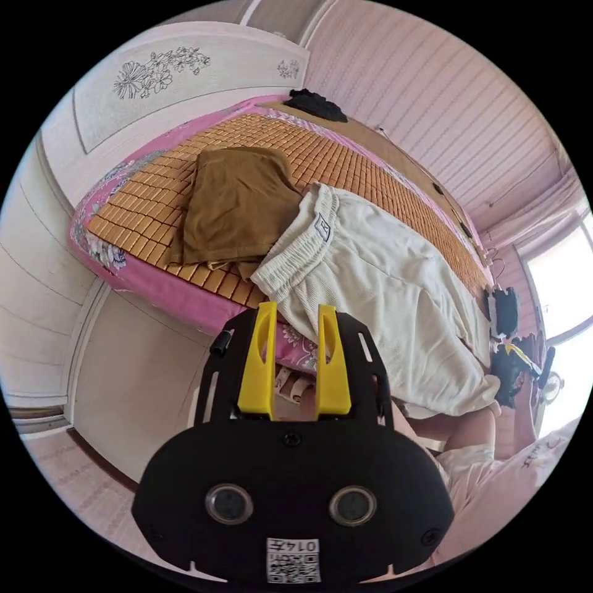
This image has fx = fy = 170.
[request] Estimate how far from the lens the spot at x=155, y=348 is.
[reply] 58 centimeters
[request] At what distance from the camera does the spot at x=185, y=382 appear?
[reply] 59 centimeters
[request] What depth would a depth sensor at the camera report for the spot at x=261, y=248?
[reply] 26 centimeters
